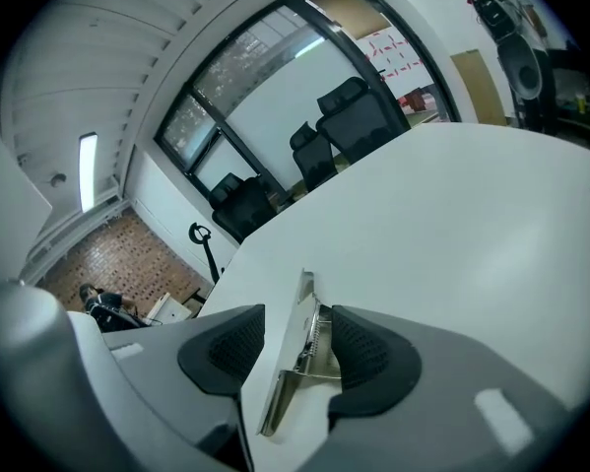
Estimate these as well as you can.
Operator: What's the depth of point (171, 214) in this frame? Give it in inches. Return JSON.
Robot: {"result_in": 69.9}
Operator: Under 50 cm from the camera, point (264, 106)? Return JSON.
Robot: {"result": false}
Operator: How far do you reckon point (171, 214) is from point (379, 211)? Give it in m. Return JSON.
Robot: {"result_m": 2.488}
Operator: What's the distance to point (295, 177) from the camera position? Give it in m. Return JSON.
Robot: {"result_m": 1.686}
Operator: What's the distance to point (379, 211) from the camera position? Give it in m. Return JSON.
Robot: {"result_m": 0.197}
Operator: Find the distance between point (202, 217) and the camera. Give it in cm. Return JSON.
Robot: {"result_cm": 173.5}
